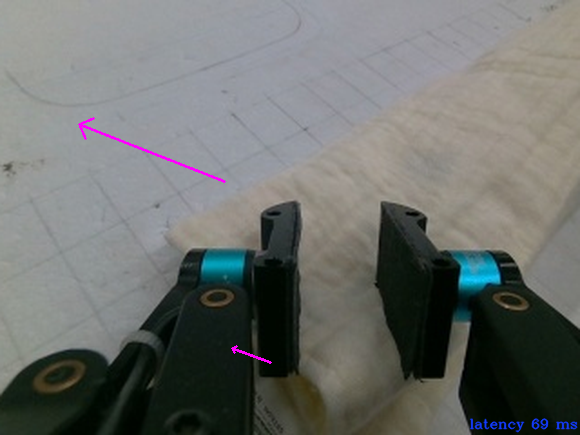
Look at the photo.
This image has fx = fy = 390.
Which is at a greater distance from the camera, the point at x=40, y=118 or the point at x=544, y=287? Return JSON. {"answer": "point at x=40, y=118"}
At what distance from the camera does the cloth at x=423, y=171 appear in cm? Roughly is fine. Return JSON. {"answer_cm": 15}
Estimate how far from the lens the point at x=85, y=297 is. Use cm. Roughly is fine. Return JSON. {"answer_cm": 11}
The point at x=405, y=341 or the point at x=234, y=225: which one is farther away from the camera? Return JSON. {"answer": "point at x=234, y=225"}
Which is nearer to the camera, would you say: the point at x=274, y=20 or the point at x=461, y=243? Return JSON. {"answer": "point at x=461, y=243"}
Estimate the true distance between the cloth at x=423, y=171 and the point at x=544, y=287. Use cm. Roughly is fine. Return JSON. {"answer_cm": 6}
